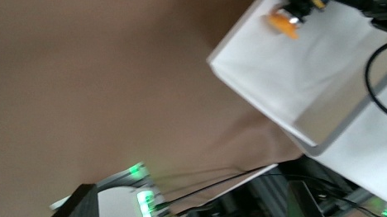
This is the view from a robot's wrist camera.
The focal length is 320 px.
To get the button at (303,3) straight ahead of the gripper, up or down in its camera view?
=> Up
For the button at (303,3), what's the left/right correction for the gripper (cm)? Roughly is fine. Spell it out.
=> Eleven centimetres to the right
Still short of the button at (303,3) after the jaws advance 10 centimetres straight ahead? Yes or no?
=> Yes
